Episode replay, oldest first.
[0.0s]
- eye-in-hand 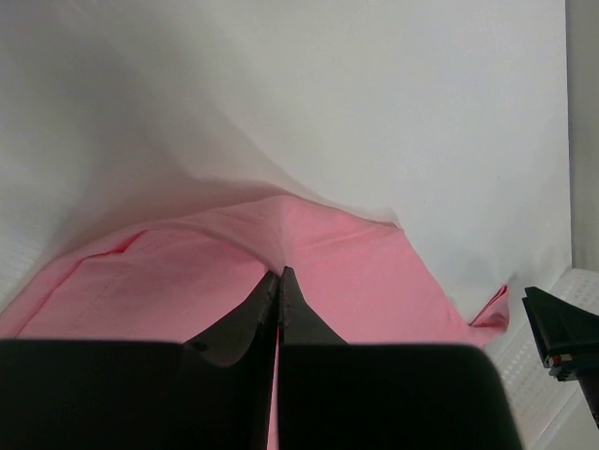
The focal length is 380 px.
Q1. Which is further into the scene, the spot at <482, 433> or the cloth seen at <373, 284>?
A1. The cloth seen at <373, 284>.

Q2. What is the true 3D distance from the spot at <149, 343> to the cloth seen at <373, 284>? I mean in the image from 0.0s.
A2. 271mm.

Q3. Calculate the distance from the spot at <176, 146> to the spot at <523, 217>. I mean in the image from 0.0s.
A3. 404mm.

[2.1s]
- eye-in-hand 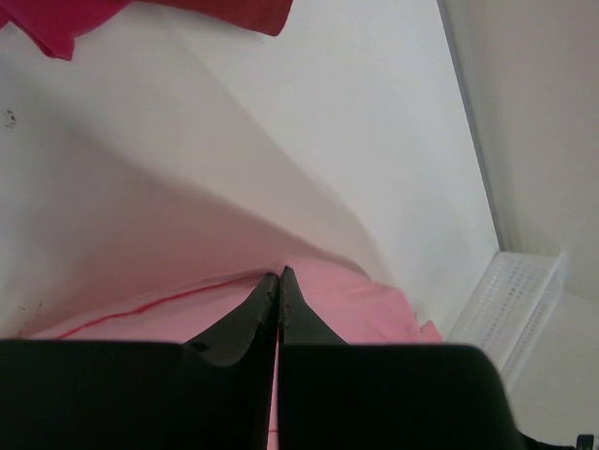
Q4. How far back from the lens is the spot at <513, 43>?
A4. 373mm.

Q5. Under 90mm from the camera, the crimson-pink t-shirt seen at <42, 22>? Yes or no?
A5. No.

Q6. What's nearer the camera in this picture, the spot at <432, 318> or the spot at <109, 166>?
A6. The spot at <109, 166>.

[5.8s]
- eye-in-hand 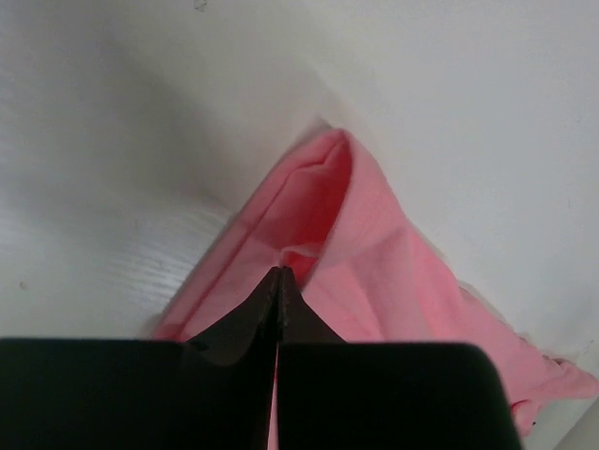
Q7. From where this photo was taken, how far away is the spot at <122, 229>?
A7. 140mm.

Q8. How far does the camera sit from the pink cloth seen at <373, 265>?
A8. 204mm.

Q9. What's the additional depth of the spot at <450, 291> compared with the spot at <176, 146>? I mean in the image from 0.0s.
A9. 237mm.

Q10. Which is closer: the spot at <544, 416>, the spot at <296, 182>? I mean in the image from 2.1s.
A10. The spot at <296, 182>.

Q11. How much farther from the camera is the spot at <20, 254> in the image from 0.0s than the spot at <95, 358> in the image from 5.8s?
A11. 104mm.

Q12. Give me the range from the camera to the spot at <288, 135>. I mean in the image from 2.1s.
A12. 273mm.

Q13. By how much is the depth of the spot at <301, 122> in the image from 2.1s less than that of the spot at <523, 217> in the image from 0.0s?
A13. 149mm.

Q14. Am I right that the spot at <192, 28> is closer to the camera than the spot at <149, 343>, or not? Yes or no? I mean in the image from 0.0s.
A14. No.

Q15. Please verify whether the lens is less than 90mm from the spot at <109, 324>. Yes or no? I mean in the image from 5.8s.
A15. No.

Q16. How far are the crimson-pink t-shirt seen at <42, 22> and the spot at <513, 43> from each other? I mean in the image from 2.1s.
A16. 395mm.

